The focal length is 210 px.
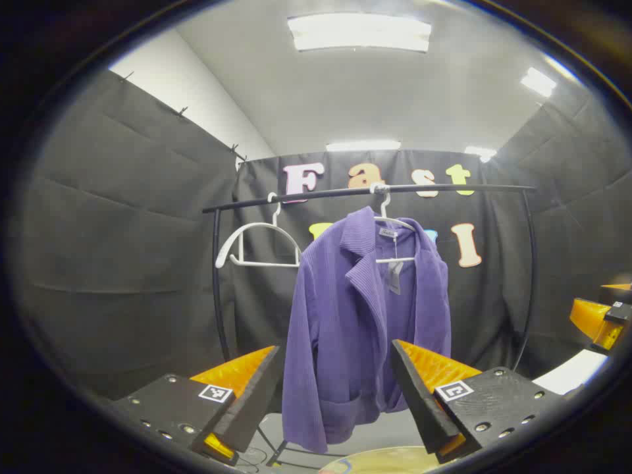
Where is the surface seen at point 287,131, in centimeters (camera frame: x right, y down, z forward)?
(-44.3, -175.6, 274.1)

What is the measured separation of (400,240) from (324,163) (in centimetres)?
108.4

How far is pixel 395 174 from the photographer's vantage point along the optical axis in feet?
4.04

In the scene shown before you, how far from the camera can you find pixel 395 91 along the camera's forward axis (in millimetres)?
1775

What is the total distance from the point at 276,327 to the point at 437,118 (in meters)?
3.10

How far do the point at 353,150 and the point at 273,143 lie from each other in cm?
209.8

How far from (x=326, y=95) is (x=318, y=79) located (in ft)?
0.93

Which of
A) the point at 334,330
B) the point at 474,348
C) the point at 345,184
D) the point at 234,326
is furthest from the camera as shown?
the point at 345,184

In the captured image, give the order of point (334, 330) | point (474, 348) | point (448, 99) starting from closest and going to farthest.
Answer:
point (334, 330) → point (474, 348) → point (448, 99)

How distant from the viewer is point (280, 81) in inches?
69.63

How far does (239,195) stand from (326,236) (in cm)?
120.7

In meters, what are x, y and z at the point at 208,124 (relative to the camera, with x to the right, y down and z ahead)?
(-1.006, -1.164, 1.491)

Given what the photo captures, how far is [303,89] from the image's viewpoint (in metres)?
1.92

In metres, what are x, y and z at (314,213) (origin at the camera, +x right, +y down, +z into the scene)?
(-0.011, -0.155, 1.227)

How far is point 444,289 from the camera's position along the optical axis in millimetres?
421

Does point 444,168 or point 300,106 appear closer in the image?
point 444,168

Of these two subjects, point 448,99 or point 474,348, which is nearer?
point 474,348

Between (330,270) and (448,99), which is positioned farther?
(448,99)

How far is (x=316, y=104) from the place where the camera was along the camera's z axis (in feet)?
7.18

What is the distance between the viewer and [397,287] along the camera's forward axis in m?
0.46

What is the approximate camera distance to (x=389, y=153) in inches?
51.26

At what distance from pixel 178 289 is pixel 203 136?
3.640 ft

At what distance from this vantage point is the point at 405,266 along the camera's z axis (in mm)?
470
